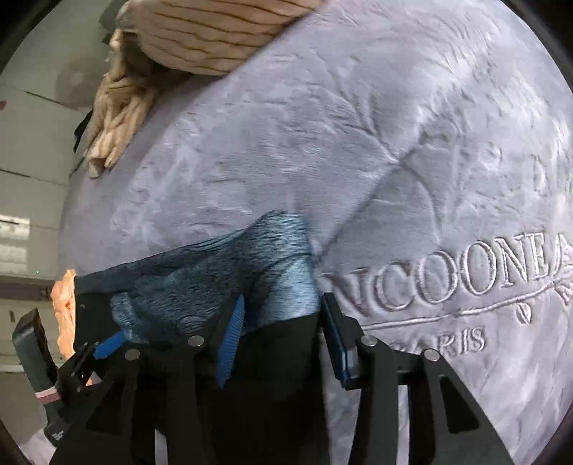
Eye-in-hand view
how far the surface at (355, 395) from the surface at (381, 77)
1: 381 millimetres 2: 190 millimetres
2: 190 millimetres
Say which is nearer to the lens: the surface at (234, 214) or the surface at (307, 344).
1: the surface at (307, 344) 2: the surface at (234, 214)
1: the surface at (307, 344)
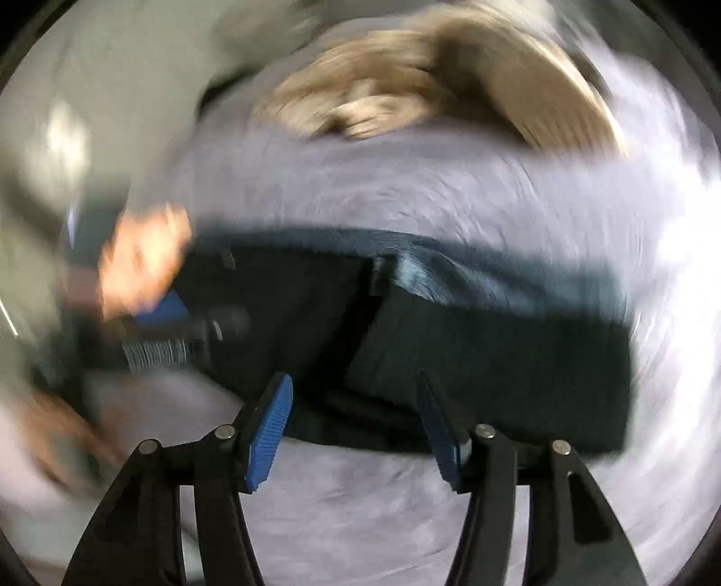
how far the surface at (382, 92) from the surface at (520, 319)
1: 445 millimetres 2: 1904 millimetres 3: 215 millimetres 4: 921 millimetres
1: 445 millimetres
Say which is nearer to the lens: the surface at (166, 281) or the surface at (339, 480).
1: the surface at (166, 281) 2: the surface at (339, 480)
2: the surface at (339, 480)
